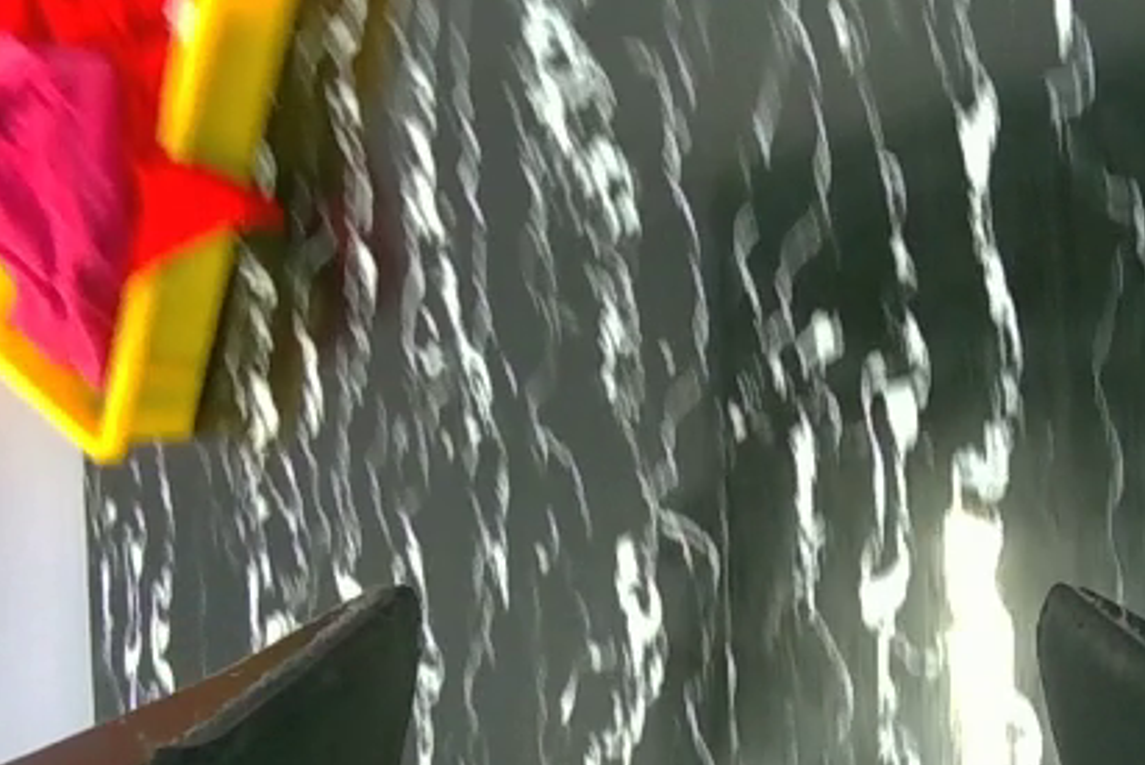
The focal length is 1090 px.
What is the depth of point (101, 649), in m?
0.81
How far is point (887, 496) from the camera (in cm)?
44.5
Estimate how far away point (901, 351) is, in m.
0.44
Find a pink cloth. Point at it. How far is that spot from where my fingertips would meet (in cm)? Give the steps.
Where the fingertips would meet: at (726, 607), depth ≈ 14.9 cm
Pink cloth: at (34, 182), depth ≈ 61.1 cm
Forward = object depth - fingertip depth = 61.1 - 14.9 = 46.2 cm
Right of the fingertips ≈ -39.8 cm
Down from the fingertips ≈ -18.0 cm
Straight-line distance = √(forward² + right² + down²) = √(46.2² + (-39.8)² + (-18.0)²) = 63.6 cm
